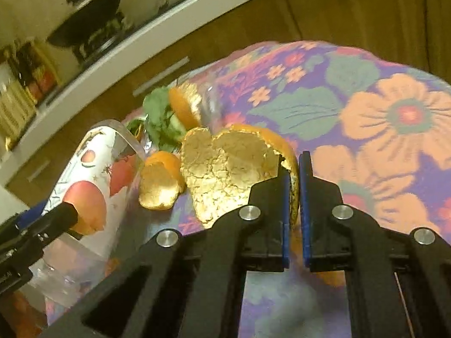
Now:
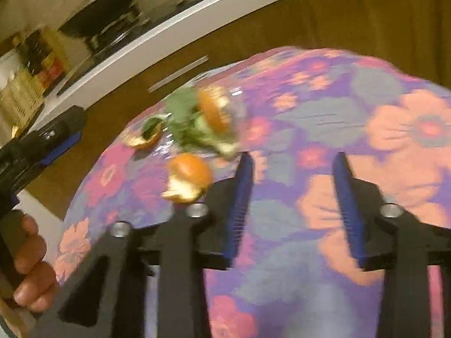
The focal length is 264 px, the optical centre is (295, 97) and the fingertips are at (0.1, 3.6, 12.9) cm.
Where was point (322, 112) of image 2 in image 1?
[296, 104]
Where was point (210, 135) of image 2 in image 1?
[184, 133]
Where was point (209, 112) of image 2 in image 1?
[180, 111]
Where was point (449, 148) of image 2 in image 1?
[431, 133]
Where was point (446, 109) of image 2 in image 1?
[426, 92]
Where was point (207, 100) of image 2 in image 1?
[177, 100]
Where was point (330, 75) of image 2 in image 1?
[306, 66]
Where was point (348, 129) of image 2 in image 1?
[322, 119]
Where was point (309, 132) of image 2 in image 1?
[282, 124]
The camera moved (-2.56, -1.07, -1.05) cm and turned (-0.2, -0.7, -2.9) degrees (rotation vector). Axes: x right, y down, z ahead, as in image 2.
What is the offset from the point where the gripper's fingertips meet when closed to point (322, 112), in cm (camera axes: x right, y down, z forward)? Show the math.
Same point in image 1: (296, 104)
Lens distortion: small
Without the rotation = (296, 104) rotated by (0.2, 0.7, 2.9) degrees = (299, 103)
Parallax in x = 299 - 322 = -23 px
Pixels from centre = 299 - 295 = 4 px
Depth = (focal length · move right - pixels from centre · move ahead) / parallax = (264 · (-2.56) - 4 · (-1.05)) / (-23) = (-675.84 - (-4.2)) / (-23) = -671.64 / (-23) = 29.2 cm
Right of the camera = (x - centre x) · depth / focal length = (322 - 295) · 29.2 / 264 = 3.0 cm
Down from the camera = (y - centre y) · depth / focal length = (112 - 97) · 29.2 / 264 = 1.7 cm
From the fingertips = (right, down, depth) - fingertips = (3.0, 1.7, 29.2) - (0.1, 3.6, 12.9) = (2.9, -1.9, 16.3) cm
Between the fingers? no
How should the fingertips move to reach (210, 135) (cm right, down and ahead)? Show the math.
Same point in image 1: (184, 133)
Lens distortion: too large to triangulate
Depth ≈ 28.2 cm
Right of the camera ≈ -9.4 cm
Down from the camera ≈ 4.2 cm
From the fingertips = (right, down, depth) - fingertips = (-9.4, 4.2, 28.2) - (0.1, 3.6, 12.9) = (-9.5, 0.6, 15.3) cm
Between the fingers? no
